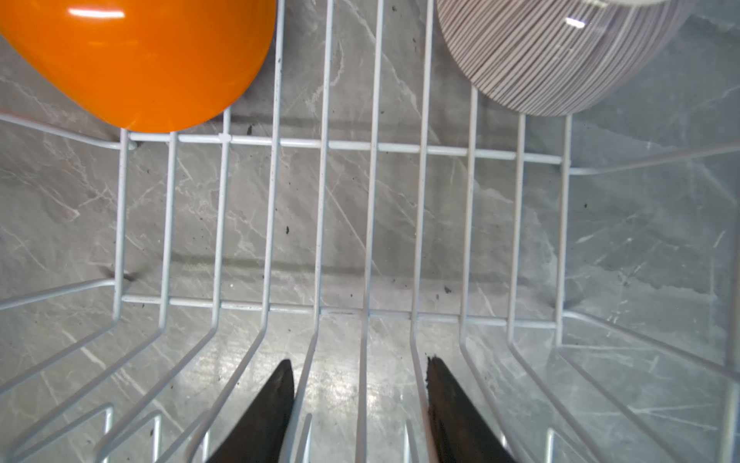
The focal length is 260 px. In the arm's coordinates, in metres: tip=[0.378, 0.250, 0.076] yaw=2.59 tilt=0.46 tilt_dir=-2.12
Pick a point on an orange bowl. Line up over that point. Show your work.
Orange bowl: at (140, 59)
Going straight down, the gripper lands at: (358, 313)
Gap right in the picture ≈ -0.080 m
Gap up in the picture ≈ 0.107 m
Picture right, in the arm's axes = (cos(yaw), sin(yaw)) = (cos(2.59), sin(2.59)) = (-0.852, 0.524)
Picture up, in the arm's axes = (-sin(yaw), cos(yaw)) = (-0.524, -0.852)
Move = gap right · picture right + gap up · picture up = -0.080 · (-0.852, 0.524) + 0.107 · (-0.524, -0.852) = (0.012, -0.133) m
New position = tip + move = (0.378, 0.250) + (0.012, -0.133) = (0.390, 0.117) m
Length of the move = √(0.012² + (-0.133)²) = 0.134 m
Lined up to begin with (within 0.02 m)? 0.134 ≥ 0.02, so no
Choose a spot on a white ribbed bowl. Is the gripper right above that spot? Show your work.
White ribbed bowl: at (560, 52)
Going straight down, the gripper lands at: (358, 313)
Gap right in the picture ≈ 0.083 m
Gap up in the picture ≈ 0.115 m
Picture right, in the arm's axes = (cos(yaw), sin(yaw)) = (cos(2.59), sin(2.59)) = (-0.852, 0.524)
Picture up, in the arm's axes = (-sin(yaw), cos(yaw)) = (-0.524, -0.852)
Move = gap right · picture right + gap up · picture up = 0.083 · (-0.852, 0.524) + 0.115 · (-0.524, -0.852) = (-0.131, -0.054) m
New position = tip + move = (0.378, 0.250) + (-0.131, -0.054) = (0.247, 0.196) m
Length of the move = √((-0.131)² + (-0.054)²) = 0.142 m
Lined up (within 0.02 m)? 0.142 ≥ 0.02, so no
